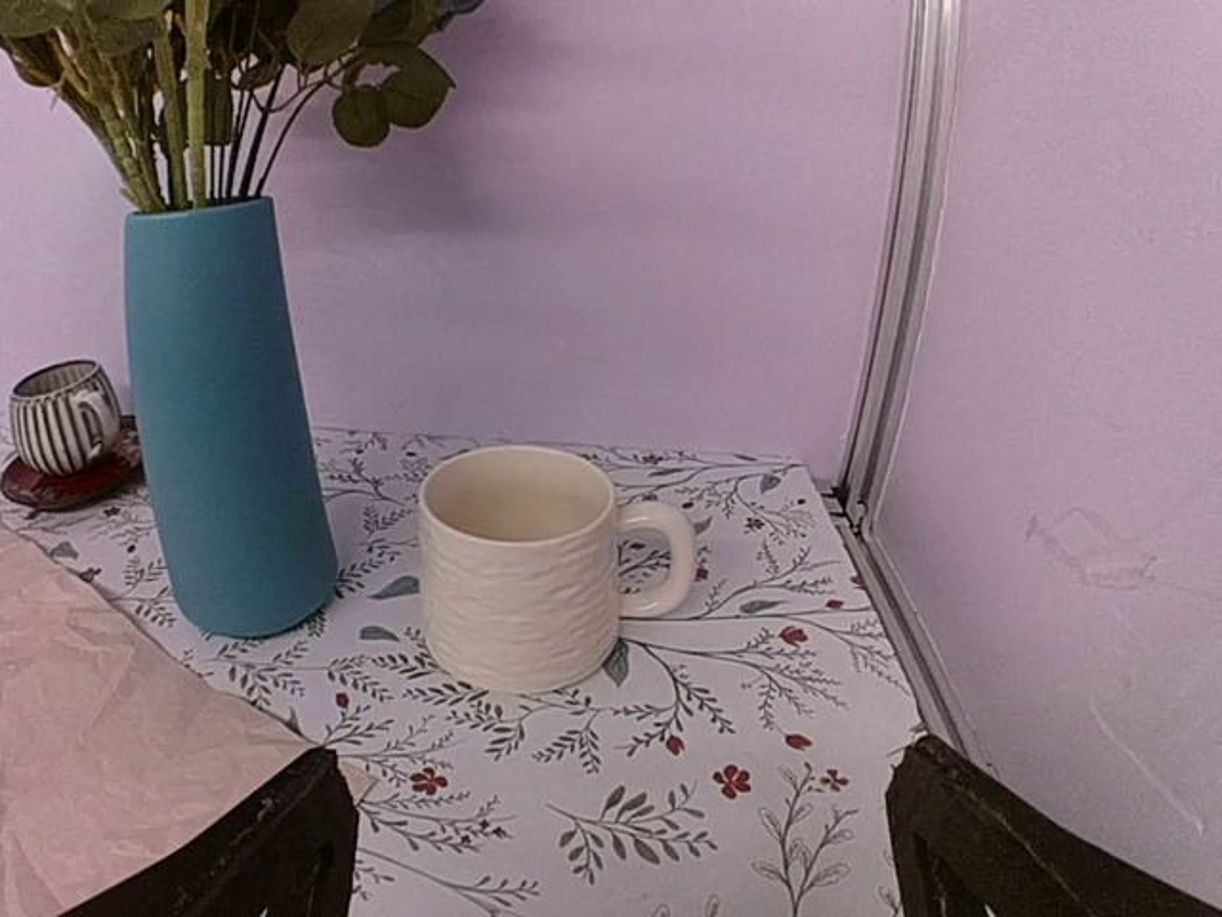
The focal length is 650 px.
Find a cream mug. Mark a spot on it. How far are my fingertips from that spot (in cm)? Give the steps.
Where the fingertips would meet: at (623, 789), depth ≈ 9.3 cm
Cream mug: at (537, 545), depth ≈ 25.4 cm
Forward = object depth − fingertip depth = 25.4 − 9.3 = 16.1 cm
Right of the fingertips ≈ -3.2 cm
Down from the fingertips ≈ -1.7 cm
Straight-line distance = √(forward² + right² + down²) = √(16.1² + (-3.2)² + (-1.7)²) = 16.5 cm
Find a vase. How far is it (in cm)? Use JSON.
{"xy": [239, 511], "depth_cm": 26.6}
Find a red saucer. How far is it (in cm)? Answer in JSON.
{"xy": [48, 495], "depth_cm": 37.5}
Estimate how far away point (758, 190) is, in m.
0.437
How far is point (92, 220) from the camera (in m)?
0.437
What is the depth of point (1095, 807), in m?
0.210
